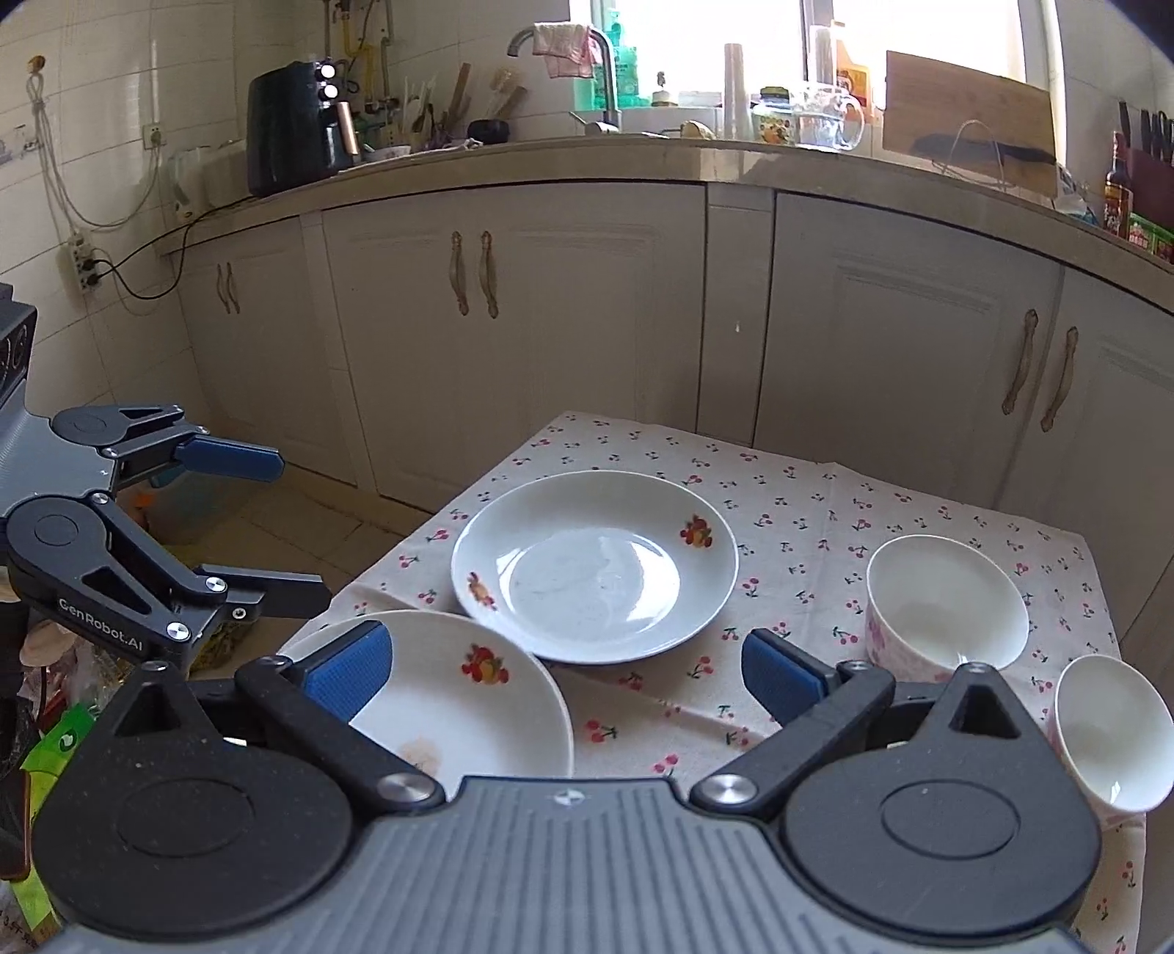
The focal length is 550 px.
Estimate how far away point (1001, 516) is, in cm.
38.1
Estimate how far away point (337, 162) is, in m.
0.943
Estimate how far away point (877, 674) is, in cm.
8.6
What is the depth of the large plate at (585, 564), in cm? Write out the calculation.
Actual size ≈ 17.9 cm
Edge pixels: (451, 567), (737, 567)
Apparent size = 737 - 451 = 286 px
Depth = focal length * actual size / apparent size = 550 * 17.9 / 286 = 34.4 cm
